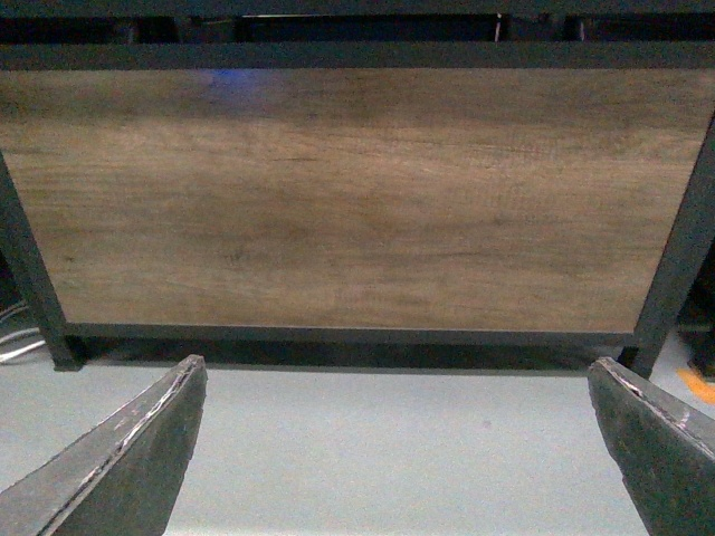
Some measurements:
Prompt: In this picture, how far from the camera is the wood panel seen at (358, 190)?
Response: 61.4cm

